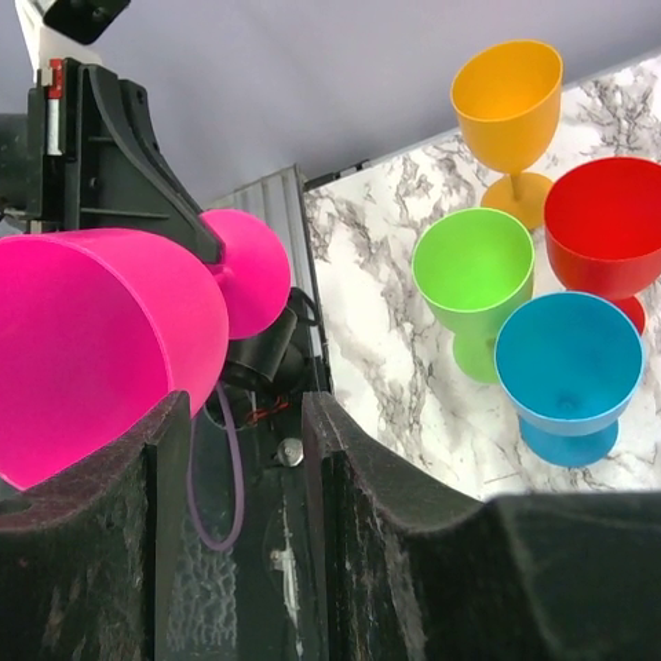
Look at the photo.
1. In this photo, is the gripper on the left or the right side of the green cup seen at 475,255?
Left.
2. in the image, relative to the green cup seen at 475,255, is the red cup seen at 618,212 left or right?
Right.
